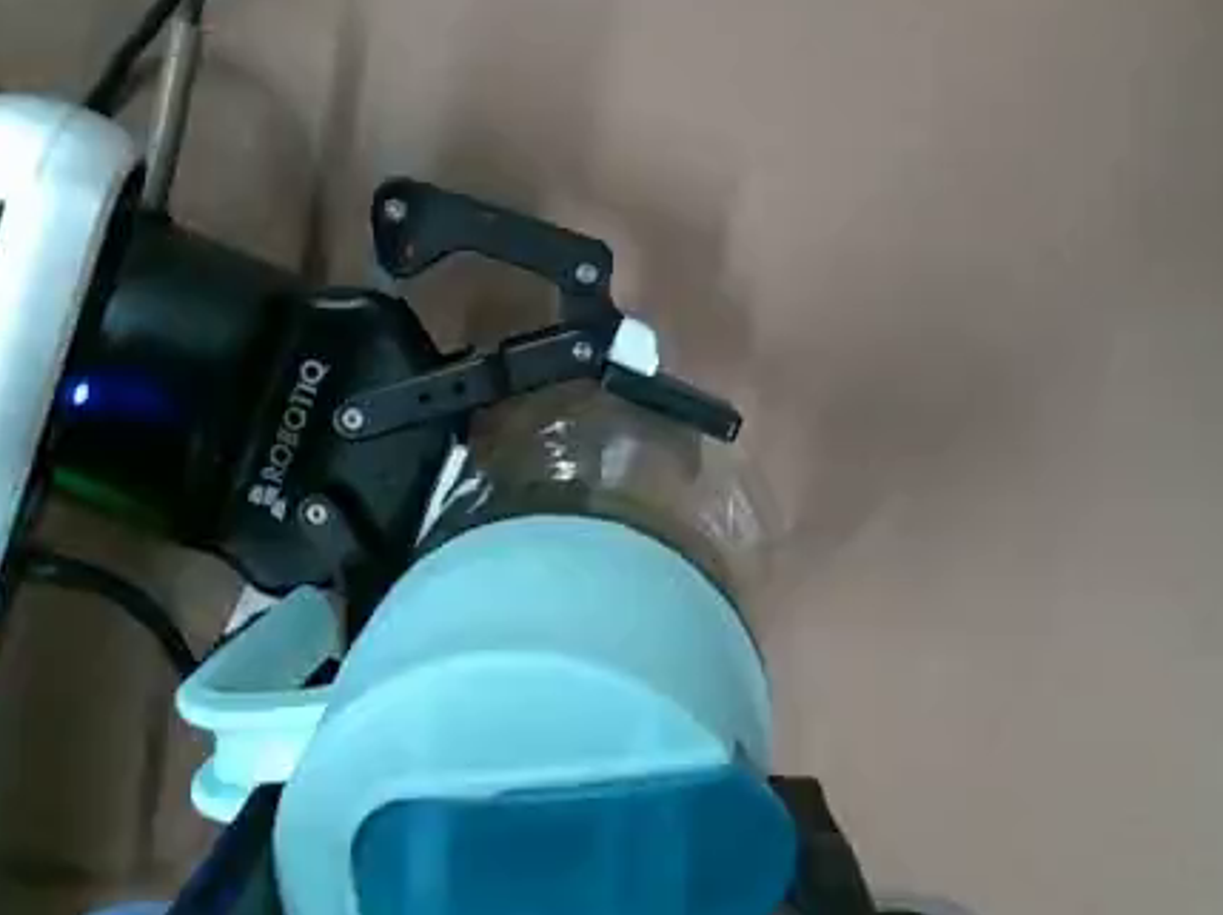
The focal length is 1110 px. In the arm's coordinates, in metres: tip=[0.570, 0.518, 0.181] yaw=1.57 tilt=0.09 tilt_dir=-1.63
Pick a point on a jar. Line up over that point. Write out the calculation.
Jar: pixel (645, 466)
Spot straight below the gripper: (545, 813)
Offset right in the image ≈ 0.009 m
Offset up in the image ≈ 0.035 m
Image right, in the arm's axes = (cos(yaw), sin(yaw)) = (cos(1.57), sin(1.57)) = (0.001, 1.000)
Image up, in the arm's axes = (-sin(yaw), cos(yaw)) = (-1.000, 0.001)
Move = offset right × image right + offset up × image up = 0.009 × (0.001, 1.000) + 0.035 × (-1.000, 0.001) = (-0.035, 0.009) m
New position = tip + move = (0.570, 0.518) + (-0.035, 0.009) = (0.535, 0.527) m
Distance to move = √((-0.035)² + 0.009²) = 0.036 m
Lined up to begin with (within 0.02 m)? 0.036 ≥ 0.02, so no
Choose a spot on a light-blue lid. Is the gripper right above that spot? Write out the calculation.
Light-blue lid: pixel (540, 833)
Spot straight below the gripper: (545, 813)
Offset right in the image ≈ 0.004 m
Offset up in the image ≈ 0.013 m
Image right, in the arm's axes = (cos(yaw), sin(yaw)) = (cos(1.57), sin(1.57)) = (0.001, 1.000)
Image up, in the arm's axes = (-sin(yaw), cos(yaw)) = (-1.000, 0.001)
Move = offset right × image right + offset up × image up = 0.004 × (0.001, 1.000) + 0.013 × (-1.000, 0.001) = (-0.013, 0.004) m
New position = tip + move = (0.570, 0.518) + (-0.013, 0.004) = (0.557, 0.522) m
Distance to move = √((-0.013)² + 0.004²) = 0.014 m
Lined up (within 0.02 m)? 0.014 < 0.02, so yes
